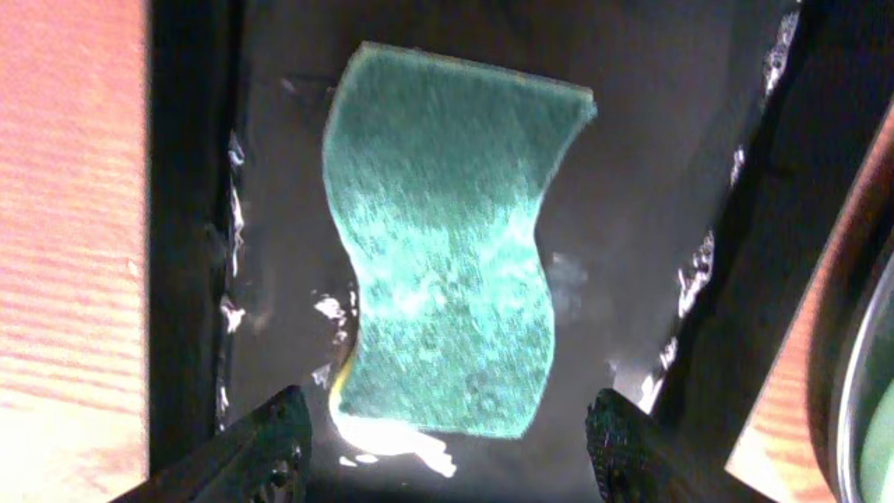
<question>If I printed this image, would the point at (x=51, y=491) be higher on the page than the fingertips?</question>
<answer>No.</answer>
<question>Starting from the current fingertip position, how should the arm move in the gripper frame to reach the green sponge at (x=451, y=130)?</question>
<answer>0 cm right, 5 cm up and 6 cm forward.</answer>
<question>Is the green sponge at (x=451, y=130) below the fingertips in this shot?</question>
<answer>No.</answer>
